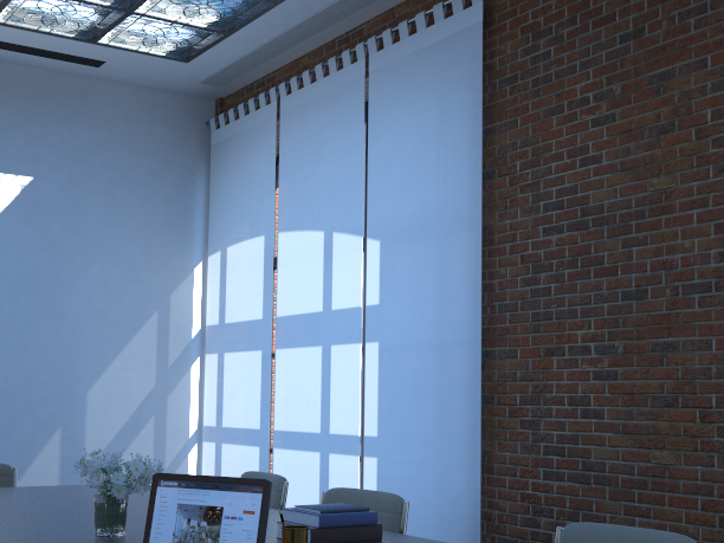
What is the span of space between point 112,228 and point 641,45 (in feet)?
16.7

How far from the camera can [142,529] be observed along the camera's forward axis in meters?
3.84

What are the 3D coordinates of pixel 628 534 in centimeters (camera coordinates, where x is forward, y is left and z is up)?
(315, -81, -79)

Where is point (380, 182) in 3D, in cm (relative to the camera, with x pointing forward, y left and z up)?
(703, -12, 59)

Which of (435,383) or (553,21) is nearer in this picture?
(553,21)

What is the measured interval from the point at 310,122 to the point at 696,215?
367 cm

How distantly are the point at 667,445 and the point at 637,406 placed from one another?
261 millimetres

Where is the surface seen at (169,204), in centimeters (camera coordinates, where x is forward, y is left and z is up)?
(921, 169, 59)

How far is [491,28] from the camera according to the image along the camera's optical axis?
630cm

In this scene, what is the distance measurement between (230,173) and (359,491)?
506 centimetres

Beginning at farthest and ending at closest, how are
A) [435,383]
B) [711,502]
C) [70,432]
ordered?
[70,432]
[435,383]
[711,502]

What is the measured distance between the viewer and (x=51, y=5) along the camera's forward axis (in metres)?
7.37

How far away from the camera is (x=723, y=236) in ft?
15.6

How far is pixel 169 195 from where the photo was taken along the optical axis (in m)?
9.21

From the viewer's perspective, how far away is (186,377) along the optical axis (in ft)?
30.0

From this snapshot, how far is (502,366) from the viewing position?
5.96m

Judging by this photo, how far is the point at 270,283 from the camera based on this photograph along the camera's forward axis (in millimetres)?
8234

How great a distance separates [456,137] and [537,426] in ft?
6.02

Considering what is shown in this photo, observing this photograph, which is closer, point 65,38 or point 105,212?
point 65,38

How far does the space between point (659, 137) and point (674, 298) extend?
31.4 inches

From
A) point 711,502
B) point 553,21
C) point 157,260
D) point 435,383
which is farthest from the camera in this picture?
point 157,260

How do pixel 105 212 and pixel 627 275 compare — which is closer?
pixel 627 275

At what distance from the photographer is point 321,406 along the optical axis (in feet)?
24.4
